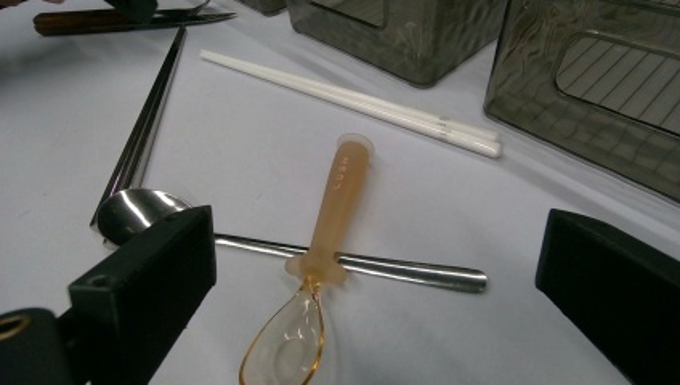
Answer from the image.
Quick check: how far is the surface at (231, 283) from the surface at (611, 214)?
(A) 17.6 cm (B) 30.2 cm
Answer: (A)
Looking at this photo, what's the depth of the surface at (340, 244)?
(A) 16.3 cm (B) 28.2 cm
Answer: (A)
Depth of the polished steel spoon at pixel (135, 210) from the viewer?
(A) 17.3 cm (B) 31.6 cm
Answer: (A)
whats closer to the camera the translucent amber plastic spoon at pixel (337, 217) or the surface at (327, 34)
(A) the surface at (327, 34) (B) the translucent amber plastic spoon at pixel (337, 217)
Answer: (B)
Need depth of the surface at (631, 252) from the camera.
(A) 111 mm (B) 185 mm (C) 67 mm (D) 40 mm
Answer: (C)
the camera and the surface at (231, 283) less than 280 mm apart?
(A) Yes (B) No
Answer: (A)
